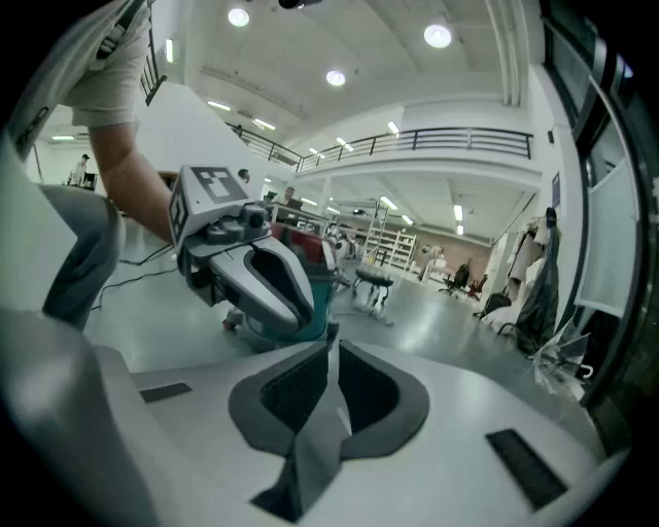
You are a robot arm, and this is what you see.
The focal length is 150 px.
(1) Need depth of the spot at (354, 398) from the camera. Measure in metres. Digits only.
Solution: 0.083
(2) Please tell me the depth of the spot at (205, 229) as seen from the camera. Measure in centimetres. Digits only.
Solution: 11.9
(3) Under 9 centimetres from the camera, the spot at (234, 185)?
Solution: no
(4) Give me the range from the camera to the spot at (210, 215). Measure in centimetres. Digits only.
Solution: 11.8
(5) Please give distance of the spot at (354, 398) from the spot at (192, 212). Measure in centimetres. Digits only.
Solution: 18.7
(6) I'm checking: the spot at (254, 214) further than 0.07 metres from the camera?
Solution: yes
